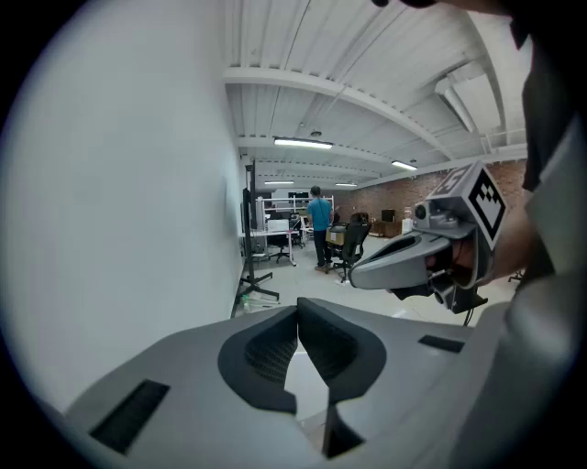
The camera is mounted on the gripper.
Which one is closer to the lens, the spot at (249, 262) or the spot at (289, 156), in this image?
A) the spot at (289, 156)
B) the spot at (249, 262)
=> B)
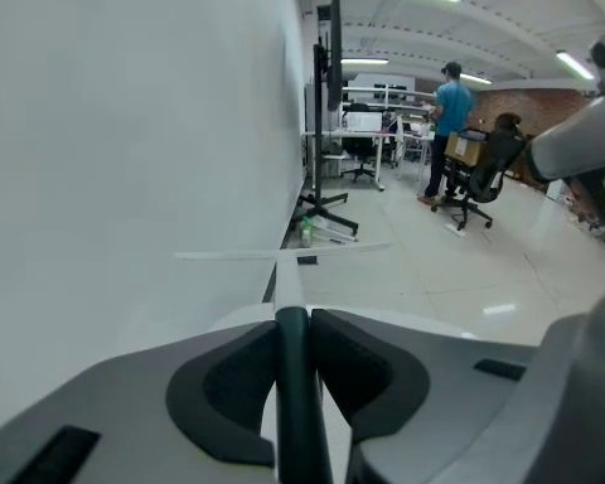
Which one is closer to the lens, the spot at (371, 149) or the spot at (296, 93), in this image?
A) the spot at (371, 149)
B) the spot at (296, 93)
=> B)
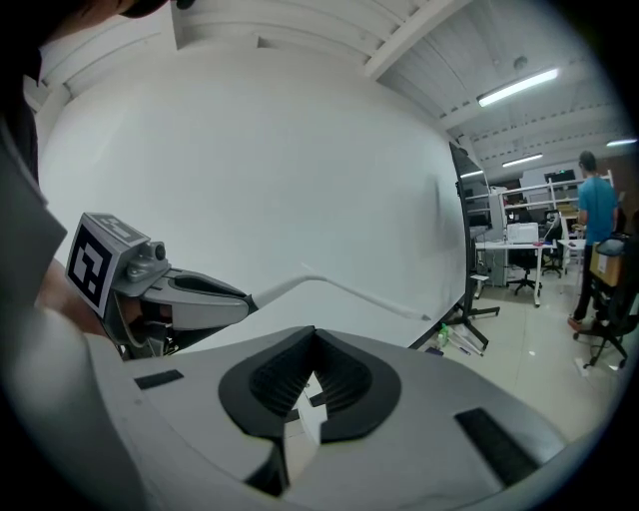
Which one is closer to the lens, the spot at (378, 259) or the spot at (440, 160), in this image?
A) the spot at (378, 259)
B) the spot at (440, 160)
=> A)
